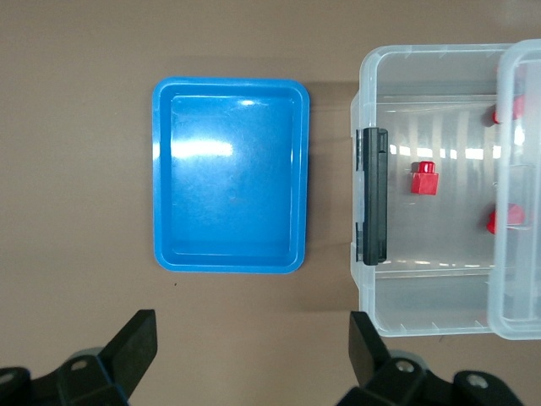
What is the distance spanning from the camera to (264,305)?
0.617m

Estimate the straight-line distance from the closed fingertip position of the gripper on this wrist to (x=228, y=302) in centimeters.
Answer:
47.1

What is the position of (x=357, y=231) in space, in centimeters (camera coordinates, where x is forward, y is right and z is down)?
(45.1, 11.6, 3.4)

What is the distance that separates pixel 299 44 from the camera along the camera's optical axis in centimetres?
56.9

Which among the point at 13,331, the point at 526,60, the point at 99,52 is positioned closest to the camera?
the point at 526,60

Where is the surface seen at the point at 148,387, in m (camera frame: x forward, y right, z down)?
(0.628, -0.241, 0.350)

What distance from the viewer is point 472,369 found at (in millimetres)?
639

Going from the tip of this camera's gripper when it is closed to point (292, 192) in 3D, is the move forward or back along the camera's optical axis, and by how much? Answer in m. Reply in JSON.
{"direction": "forward", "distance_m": 0.424}

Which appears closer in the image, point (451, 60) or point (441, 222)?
point (451, 60)

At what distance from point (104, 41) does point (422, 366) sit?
2.165 feet

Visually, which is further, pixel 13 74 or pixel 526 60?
pixel 13 74

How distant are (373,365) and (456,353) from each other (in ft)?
2.152

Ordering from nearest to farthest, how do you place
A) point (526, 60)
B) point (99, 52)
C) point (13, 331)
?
point (526, 60) < point (99, 52) < point (13, 331)

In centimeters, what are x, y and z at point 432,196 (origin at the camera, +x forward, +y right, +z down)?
(59.9, 29.2, -1.8)

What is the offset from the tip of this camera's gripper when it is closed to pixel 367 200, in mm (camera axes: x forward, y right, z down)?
(264, 133, -71)

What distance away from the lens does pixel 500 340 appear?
0.636m

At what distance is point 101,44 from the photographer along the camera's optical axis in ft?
1.839

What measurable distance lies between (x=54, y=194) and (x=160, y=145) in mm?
219

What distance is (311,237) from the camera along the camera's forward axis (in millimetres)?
605

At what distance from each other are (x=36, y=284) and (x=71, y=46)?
433 millimetres

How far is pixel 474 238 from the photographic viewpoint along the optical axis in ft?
1.997

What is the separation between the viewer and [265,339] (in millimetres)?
624

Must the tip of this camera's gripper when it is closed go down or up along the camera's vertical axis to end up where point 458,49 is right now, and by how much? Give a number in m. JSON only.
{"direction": "up", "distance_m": 0.258}

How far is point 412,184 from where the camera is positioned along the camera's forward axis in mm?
594

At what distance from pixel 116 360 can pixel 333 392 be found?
63.3 centimetres

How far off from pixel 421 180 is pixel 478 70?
0.182m
